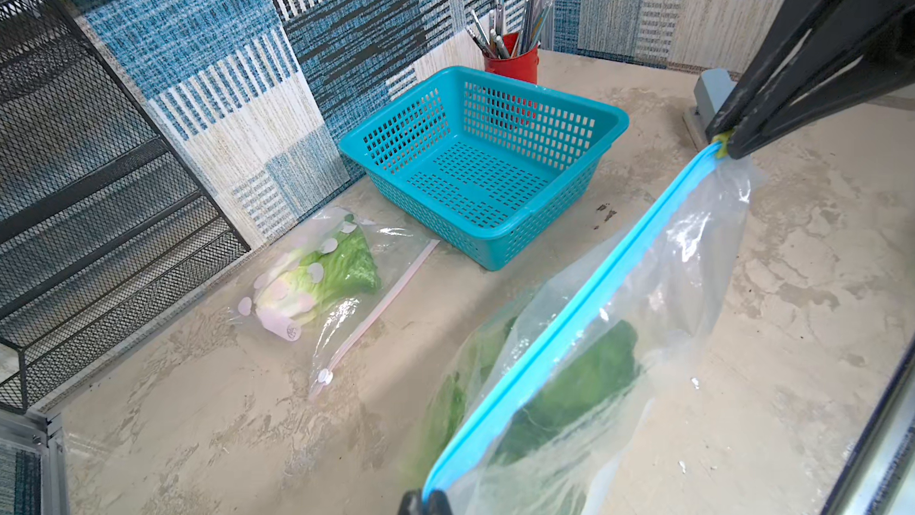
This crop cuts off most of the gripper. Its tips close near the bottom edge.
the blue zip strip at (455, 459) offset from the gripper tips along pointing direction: 0.005 m
